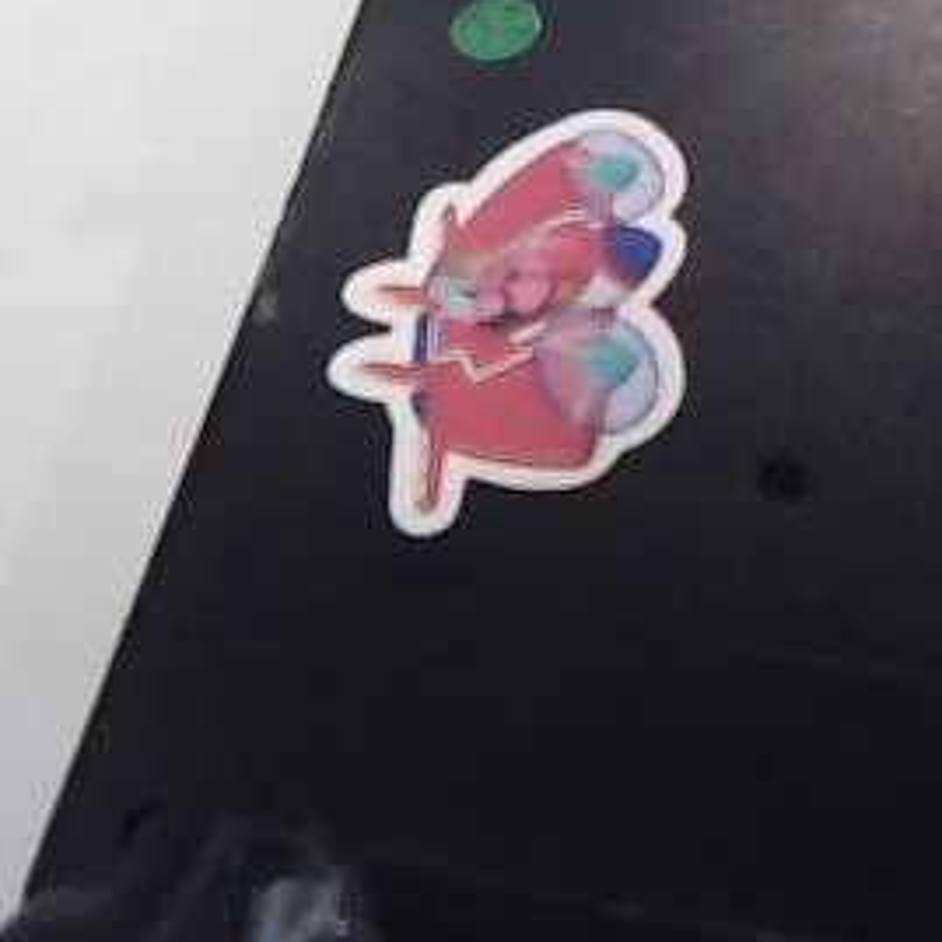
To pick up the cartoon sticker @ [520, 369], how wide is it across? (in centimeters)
3.5 cm.
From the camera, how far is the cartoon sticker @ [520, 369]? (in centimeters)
14.9 cm.
